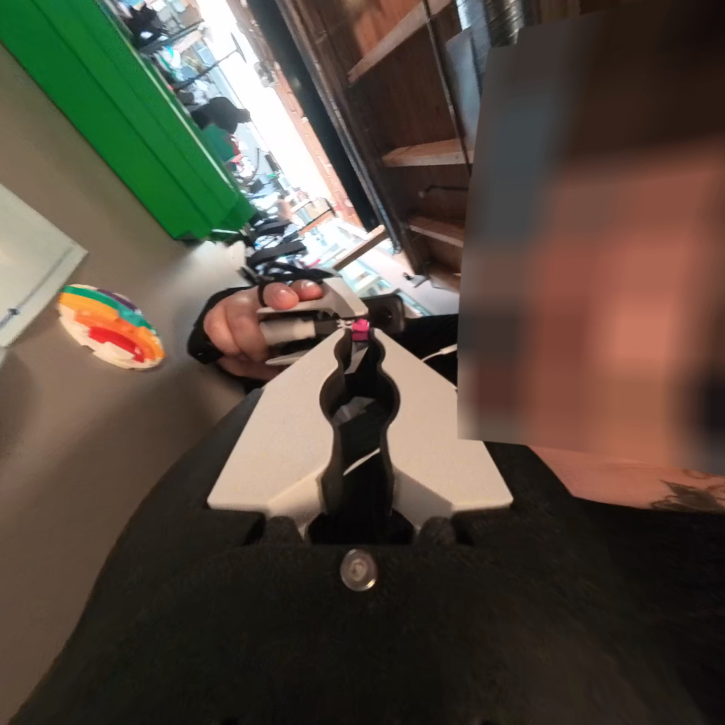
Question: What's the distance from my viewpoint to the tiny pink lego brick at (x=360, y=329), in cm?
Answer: Roughly 14.6 cm

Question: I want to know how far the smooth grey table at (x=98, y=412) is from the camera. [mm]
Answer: Roughly 150 mm

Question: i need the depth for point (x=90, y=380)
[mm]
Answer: Roughly 157 mm

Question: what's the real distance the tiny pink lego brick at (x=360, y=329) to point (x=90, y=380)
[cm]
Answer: Roughly 14.2 cm

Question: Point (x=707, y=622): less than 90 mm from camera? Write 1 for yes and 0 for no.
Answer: 0

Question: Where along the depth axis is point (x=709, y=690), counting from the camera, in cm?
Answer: Roughly 14.6 cm

